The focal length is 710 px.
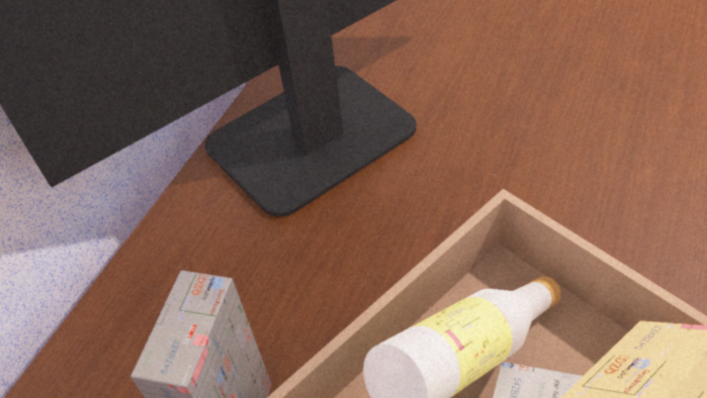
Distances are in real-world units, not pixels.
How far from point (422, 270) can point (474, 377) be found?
12.1 centimetres

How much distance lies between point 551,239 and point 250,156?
0.364 m

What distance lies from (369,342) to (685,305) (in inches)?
10.62

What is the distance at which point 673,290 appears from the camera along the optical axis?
68.0 centimetres

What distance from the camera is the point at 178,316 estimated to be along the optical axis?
0.500 meters

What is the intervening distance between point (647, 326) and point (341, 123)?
41.4 centimetres

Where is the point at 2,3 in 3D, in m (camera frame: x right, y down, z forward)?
(-0.264, -0.147, 0.539)

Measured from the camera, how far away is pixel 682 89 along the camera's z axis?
865 mm

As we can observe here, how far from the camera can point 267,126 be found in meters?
0.866

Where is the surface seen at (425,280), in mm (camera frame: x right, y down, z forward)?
(66, 75, 642)

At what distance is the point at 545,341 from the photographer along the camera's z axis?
65.2 centimetres

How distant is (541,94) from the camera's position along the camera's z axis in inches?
34.62

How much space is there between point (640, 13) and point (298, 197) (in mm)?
556

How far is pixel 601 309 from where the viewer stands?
2.174 ft

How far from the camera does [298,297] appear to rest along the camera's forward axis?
0.710 m

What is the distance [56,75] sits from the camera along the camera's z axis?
1.968 ft

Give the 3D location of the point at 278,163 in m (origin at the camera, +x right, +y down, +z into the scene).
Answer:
(-0.087, -0.041, 0.822)
